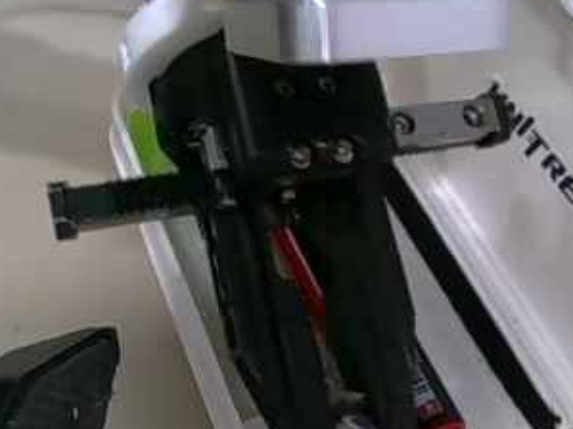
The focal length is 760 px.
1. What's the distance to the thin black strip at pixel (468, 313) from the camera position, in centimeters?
22.6 centimeters
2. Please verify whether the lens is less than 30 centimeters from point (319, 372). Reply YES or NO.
YES
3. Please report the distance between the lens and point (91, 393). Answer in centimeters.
9.2 centimeters
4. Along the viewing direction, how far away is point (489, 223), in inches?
10.0 inches
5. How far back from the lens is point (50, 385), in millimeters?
80 millimeters
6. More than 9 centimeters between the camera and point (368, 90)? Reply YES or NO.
YES
